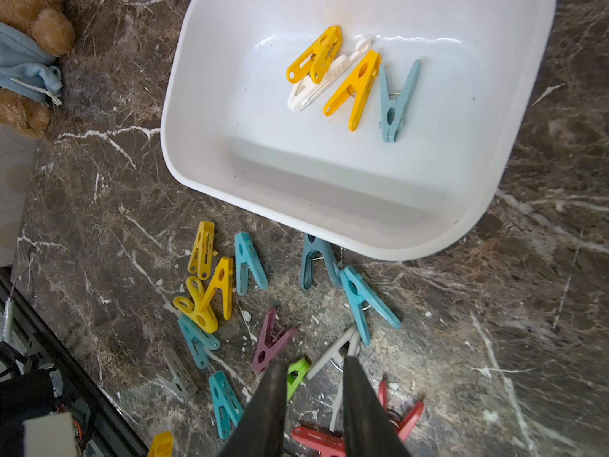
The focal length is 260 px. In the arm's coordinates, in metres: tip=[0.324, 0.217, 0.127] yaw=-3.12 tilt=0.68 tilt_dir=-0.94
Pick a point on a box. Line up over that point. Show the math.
Box: at (171, 131)
Going straight down, the gripper lands at: (373, 311)
Error right in the picture ≈ -0.157 m
Error up in the picture ≈ 0.134 m
Picture right, in the arm's axes = (cos(yaw), sin(yaw)) = (cos(-3.12), sin(-3.12)) = (-1.000, -0.022)
Picture up, in the arm's axes = (-sin(yaw), cos(yaw)) = (0.022, -1.000)
Move = error right × picture right + error up × picture up = -0.157 × (-1.000, -0.022) + 0.134 × (0.022, -1.000) = (0.160, -0.131) m
Target = tip + move = (0.324, 0.217) + (0.160, -0.131) = (0.484, 0.086) m
Distance to move = √(0.160² + (-0.131)²) = 0.207 m
Lined up before the move (within 0.02 m)? 0.207 ≥ 0.02, so no
